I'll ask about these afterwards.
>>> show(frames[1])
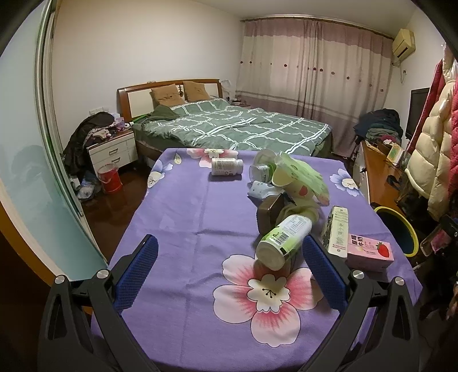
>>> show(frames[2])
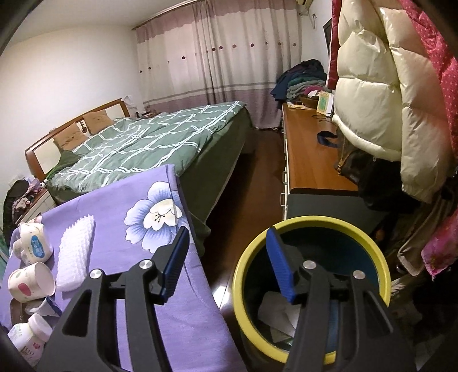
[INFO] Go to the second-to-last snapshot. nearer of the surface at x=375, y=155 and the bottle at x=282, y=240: the bottle at x=282, y=240
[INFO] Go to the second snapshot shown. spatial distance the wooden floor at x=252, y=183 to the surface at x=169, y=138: 86.1 cm
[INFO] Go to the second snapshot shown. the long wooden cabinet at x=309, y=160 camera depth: 66.4 cm
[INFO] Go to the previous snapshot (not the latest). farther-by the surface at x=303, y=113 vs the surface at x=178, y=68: 61.8 cm
